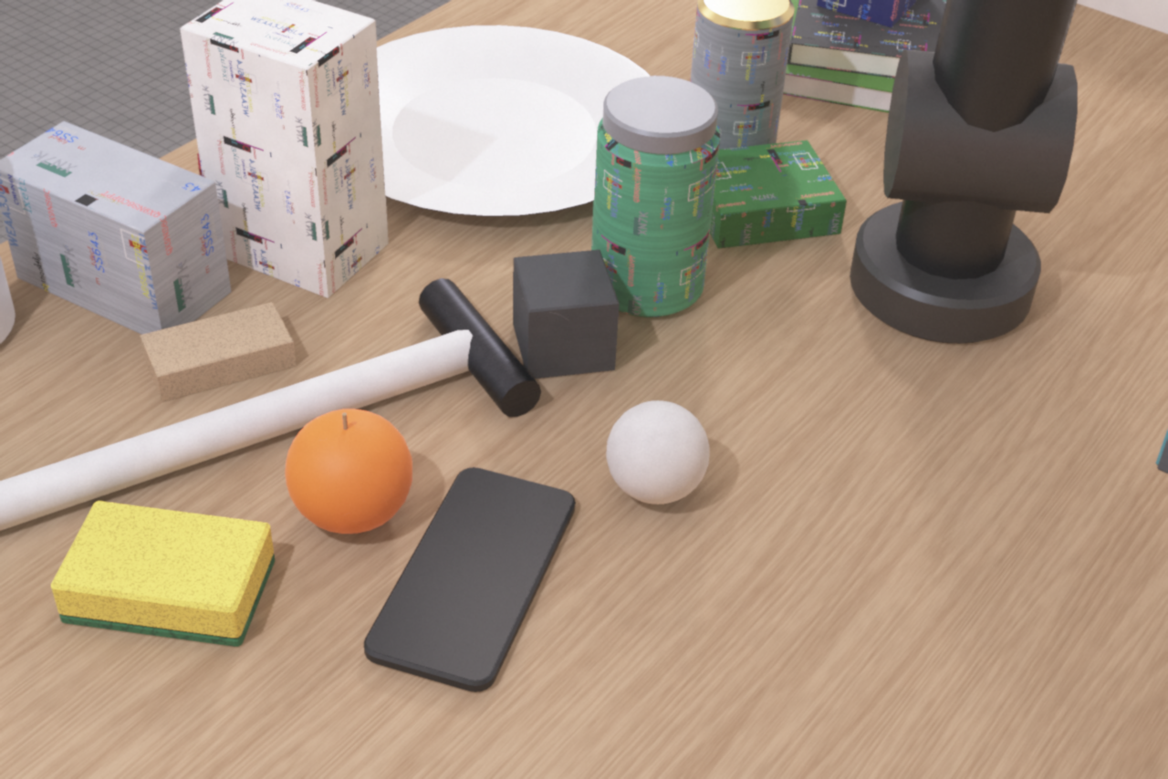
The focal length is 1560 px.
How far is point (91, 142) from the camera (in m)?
0.967
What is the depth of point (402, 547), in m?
0.838
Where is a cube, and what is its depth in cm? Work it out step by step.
Location: (565, 314)
Edge pixels: (560, 253), (571, 374)
Size in the image = sqrt((571 - 560)^2 + (374 - 253)^2) = 121 px
True size ≈ 7.4 cm
Distance = focal length * true size / size in the image = 1560 * 7.4 / 121 = 95.4 cm
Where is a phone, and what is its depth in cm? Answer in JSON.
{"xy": [471, 580], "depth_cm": 81.1}
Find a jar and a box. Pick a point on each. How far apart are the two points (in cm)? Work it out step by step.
Jar: pixel (655, 192), depth ≈ 92.3 cm
Box: pixel (291, 136), depth ≈ 92.5 cm
Difference across the image ≈ 21.8 cm
Depth difference = 92.5 - 92.3 = 0.2 cm
Total distance = sqrt(difference across the image^2 + depth difference^2) = sqrt(21.8^2 + 0.2^2) = 21.8 cm
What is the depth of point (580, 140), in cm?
113.9
